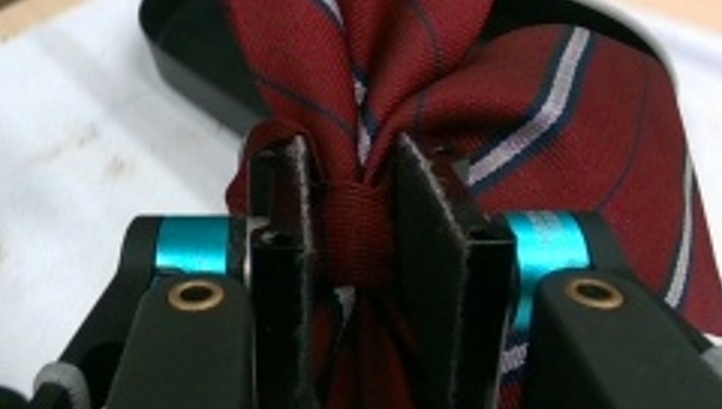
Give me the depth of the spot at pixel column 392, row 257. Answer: 104 mm
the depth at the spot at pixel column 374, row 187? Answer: 106 mm
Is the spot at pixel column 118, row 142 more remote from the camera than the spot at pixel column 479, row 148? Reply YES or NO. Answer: YES
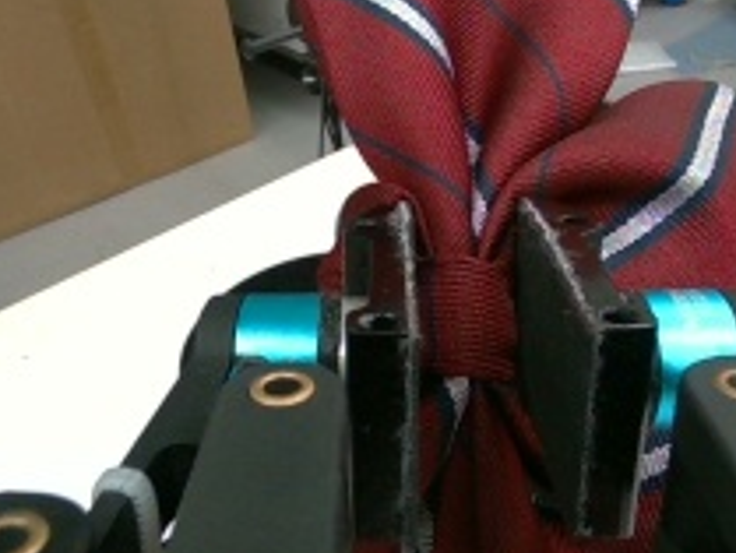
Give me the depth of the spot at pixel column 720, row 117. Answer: 114 mm
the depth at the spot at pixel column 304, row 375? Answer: 69 mm
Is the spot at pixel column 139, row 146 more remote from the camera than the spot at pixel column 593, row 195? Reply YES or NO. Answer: YES
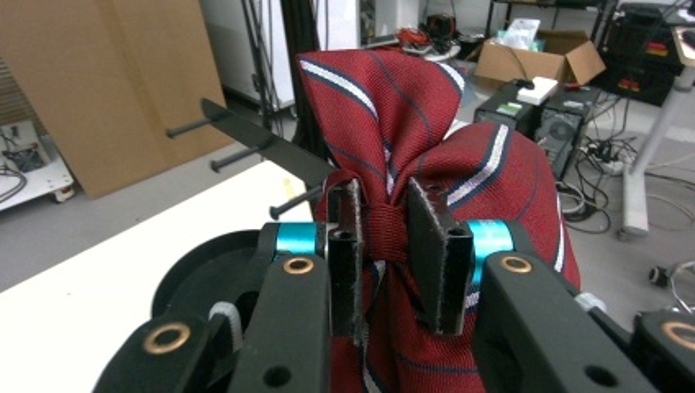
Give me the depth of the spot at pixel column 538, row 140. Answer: 1479 mm
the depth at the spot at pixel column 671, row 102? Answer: 1245 mm
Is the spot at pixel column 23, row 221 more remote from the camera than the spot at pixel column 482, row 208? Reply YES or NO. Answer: YES
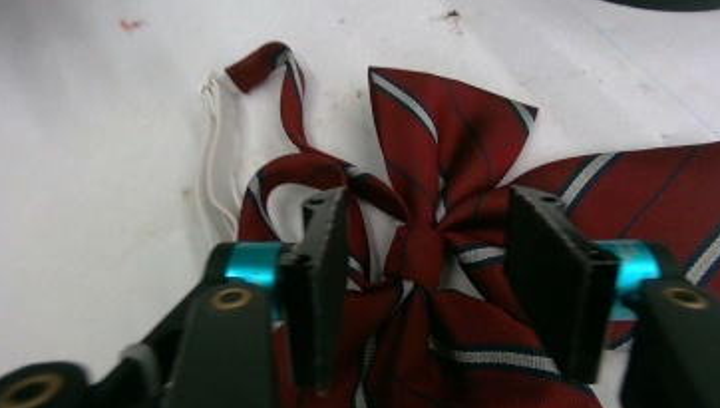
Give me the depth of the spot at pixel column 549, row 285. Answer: 76 mm
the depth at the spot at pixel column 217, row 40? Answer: 180 mm
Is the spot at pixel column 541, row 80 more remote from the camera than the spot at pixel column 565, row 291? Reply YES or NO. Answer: YES
